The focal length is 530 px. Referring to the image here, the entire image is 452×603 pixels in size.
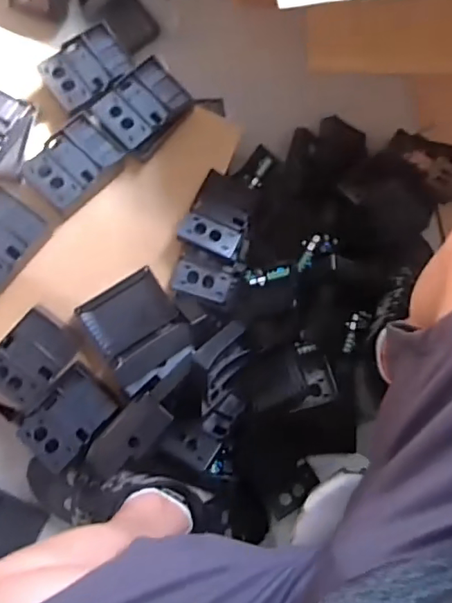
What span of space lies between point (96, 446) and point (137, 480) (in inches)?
3.25

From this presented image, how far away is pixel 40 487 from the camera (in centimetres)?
79.6

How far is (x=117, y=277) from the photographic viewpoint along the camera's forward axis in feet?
2.607

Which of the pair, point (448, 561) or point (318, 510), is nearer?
point (448, 561)

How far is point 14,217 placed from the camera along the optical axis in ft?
2.416

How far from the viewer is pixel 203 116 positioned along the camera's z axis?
2.645 ft

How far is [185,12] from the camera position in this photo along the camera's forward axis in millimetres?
906

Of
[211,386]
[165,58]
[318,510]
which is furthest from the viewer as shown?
[165,58]

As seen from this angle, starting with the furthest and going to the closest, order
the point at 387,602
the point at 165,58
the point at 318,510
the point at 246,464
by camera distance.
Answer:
the point at 165,58 → the point at 246,464 → the point at 318,510 → the point at 387,602

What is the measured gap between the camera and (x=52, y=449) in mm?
742

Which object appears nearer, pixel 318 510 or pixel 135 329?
pixel 318 510

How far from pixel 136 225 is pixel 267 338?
25.7 cm

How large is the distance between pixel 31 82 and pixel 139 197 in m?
0.230

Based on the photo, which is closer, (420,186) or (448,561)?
(448,561)

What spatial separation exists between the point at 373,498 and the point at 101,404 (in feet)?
1.410

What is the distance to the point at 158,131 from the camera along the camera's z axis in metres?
0.782

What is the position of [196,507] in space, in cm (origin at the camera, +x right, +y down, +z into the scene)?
(-4.1, 29.0, 75.2)

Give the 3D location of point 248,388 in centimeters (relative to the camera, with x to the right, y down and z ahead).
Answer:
(3.7, 13.9, 85.3)

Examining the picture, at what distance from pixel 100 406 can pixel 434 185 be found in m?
0.589

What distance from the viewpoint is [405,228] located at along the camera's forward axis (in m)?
0.803

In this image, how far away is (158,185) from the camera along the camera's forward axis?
795mm

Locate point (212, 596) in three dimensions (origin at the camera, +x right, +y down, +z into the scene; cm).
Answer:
(-1.1, 24.6, 44.7)

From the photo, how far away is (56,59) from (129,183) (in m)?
0.207
